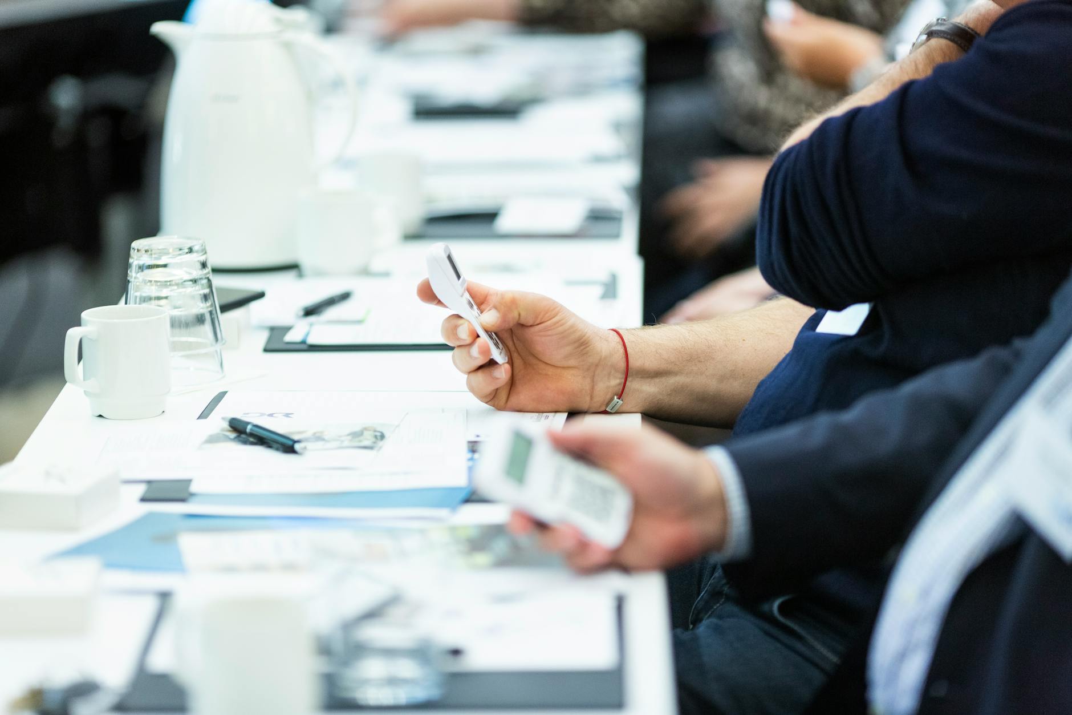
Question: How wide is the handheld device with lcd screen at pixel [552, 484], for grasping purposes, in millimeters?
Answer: 47 millimeters.

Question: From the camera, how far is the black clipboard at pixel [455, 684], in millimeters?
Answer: 1144 millimeters.

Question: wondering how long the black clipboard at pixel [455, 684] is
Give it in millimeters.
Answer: 307 millimeters.

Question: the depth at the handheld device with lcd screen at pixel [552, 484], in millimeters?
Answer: 1229 millimeters.

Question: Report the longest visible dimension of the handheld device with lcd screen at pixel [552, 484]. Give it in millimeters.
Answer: 113 millimeters.

